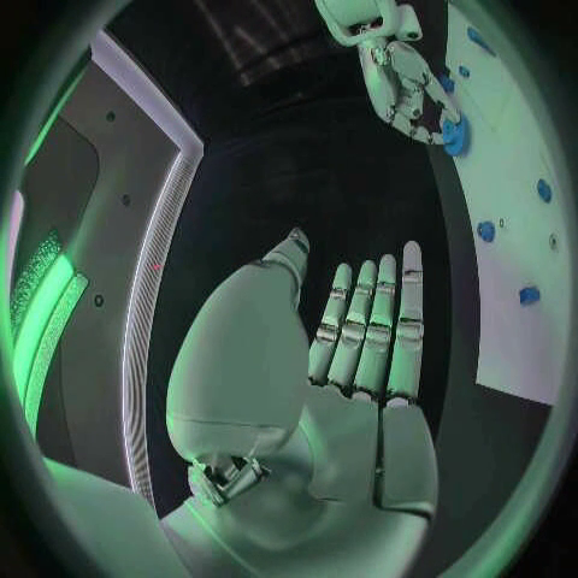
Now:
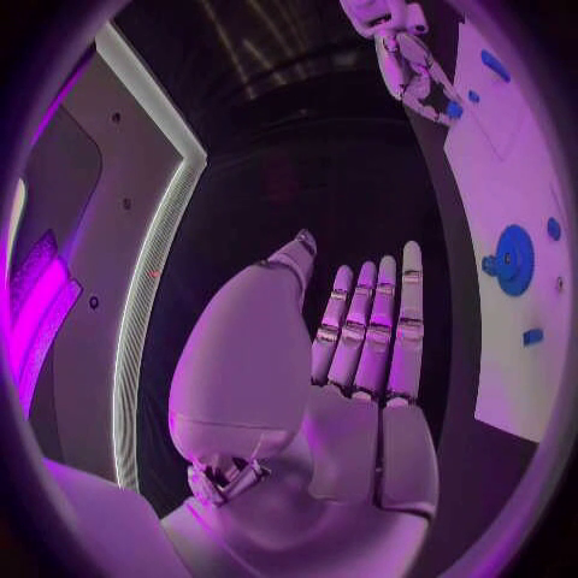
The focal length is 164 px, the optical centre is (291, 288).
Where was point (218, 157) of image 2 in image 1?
[215, 145]
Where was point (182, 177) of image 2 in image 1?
[180, 169]
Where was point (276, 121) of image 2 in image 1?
[272, 105]
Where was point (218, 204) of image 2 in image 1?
[218, 191]
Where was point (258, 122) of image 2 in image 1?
[254, 107]
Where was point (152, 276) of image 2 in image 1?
[155, 269]
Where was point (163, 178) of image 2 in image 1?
[161, 172]
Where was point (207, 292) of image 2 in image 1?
[211, 278]
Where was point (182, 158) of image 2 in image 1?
[179, 149]
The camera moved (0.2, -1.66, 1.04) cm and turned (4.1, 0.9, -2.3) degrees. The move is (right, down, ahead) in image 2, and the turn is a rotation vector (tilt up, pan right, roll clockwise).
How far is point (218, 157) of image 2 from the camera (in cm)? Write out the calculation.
In image 1: (215, 145)
Lens distortion: too large to triangulate
Depth ≈ 129.6 cm
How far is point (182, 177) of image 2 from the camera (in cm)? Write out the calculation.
In image 1: (180, 169)
Lens distortion: too large to triangulate
Depth ≈ 121.3 cm
